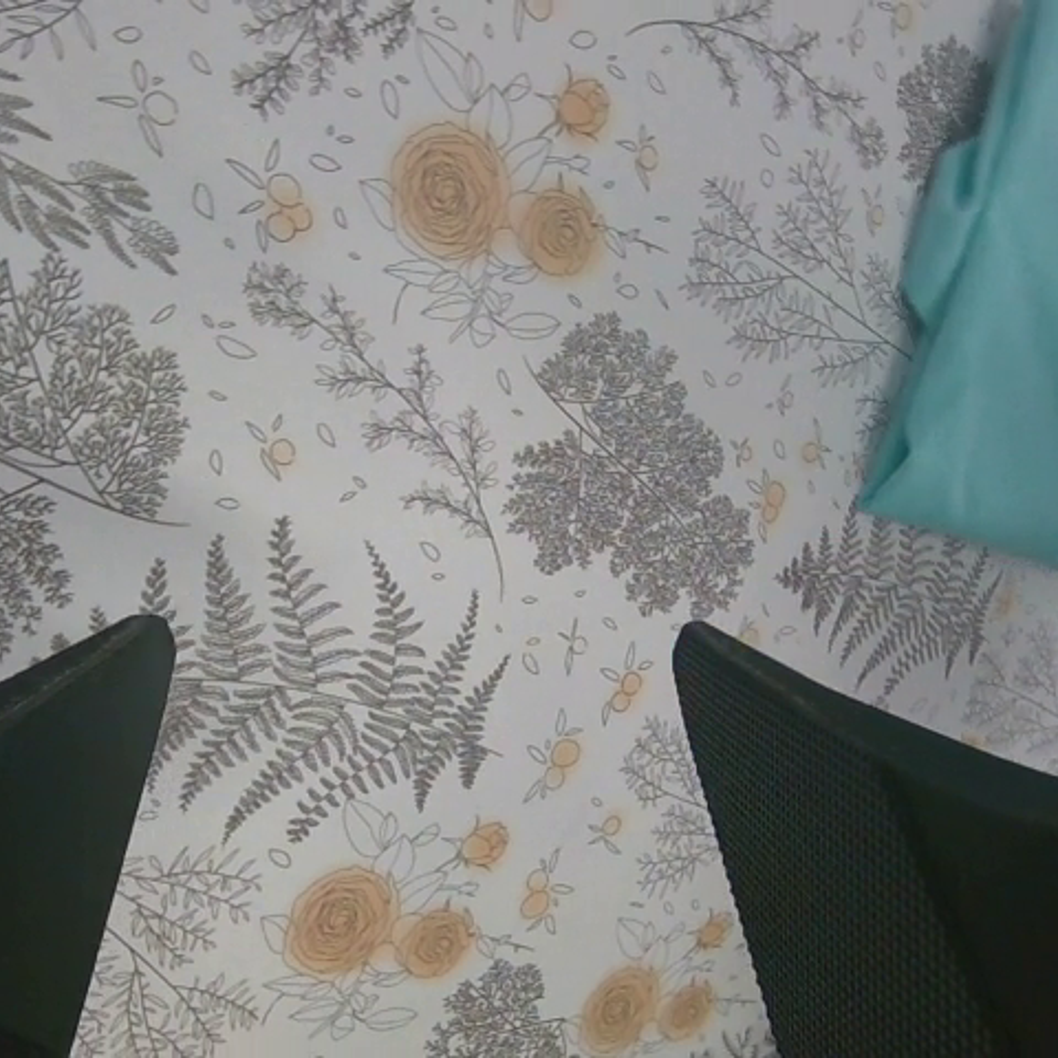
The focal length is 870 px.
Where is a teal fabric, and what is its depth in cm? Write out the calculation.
Pixel: (1010, 452)
Edges: (1003, 58), (1003, 549)
Size in pixels = 549 - 58 = 491 px
True size ≈ 19.7 cm
Depth = focal length × true size / size in pixels = 870 × 19.7 / 491 = 34.9 cm
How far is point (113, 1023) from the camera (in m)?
0.259
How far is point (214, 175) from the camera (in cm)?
22.7
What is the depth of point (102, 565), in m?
0.233
